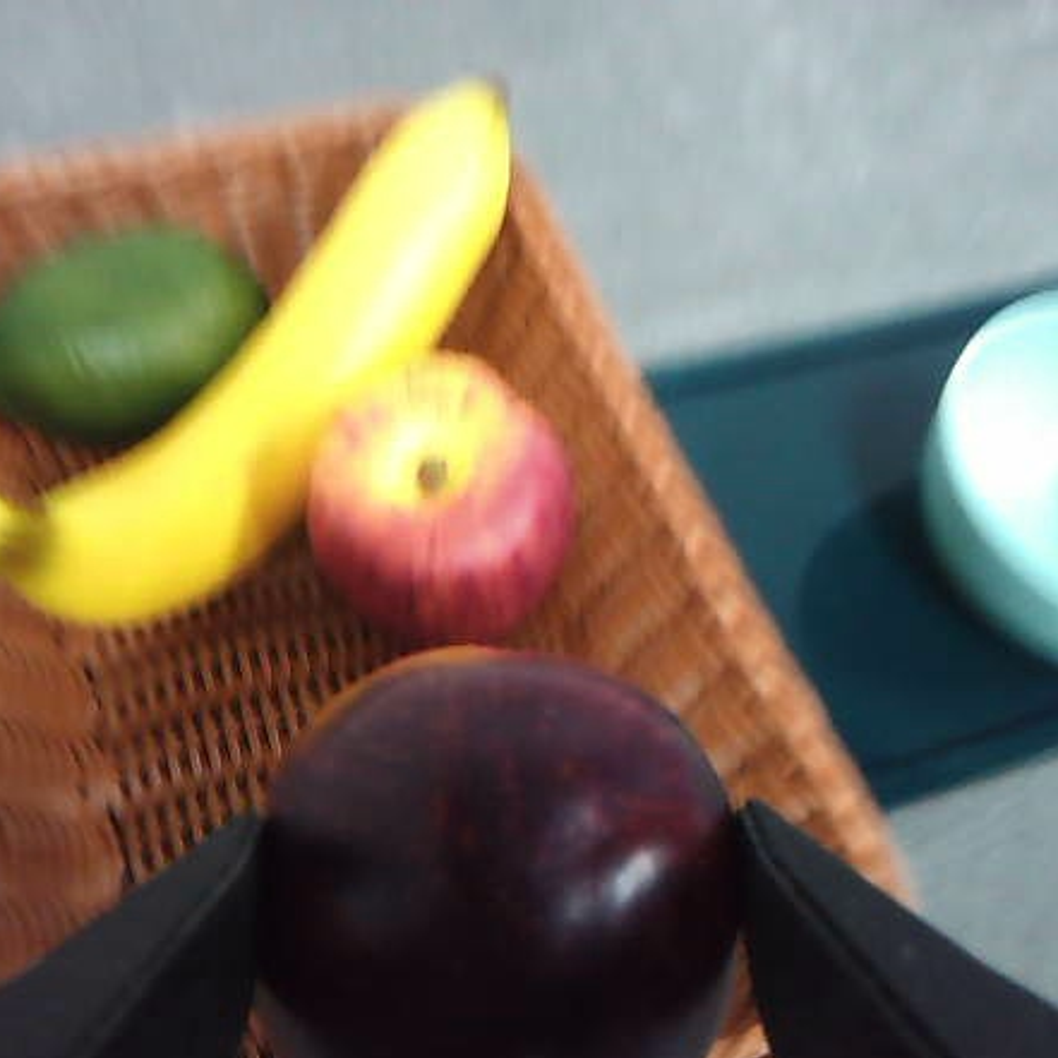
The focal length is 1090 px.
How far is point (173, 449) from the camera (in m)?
0.283
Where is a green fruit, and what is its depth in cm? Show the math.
Pixel: (116, 325)
Edges: (12, 418), (210, 240)
Size in pixels = √((210 - 12)² + (418 - 240)²) = 266 px
Actual size ≈ 7.5 cm
Distance from the camera = focal length · actual size / size in pixels = 1090 · 7.5 / 266 = 30.7 cm
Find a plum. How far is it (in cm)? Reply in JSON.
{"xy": [500, 900], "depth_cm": 9.9}
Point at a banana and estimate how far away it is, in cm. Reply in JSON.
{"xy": [274, 387], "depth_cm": 29.5}
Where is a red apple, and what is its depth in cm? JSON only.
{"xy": [442, 493], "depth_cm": 26.3}
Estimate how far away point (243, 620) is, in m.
0.312
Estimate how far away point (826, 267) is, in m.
0.413
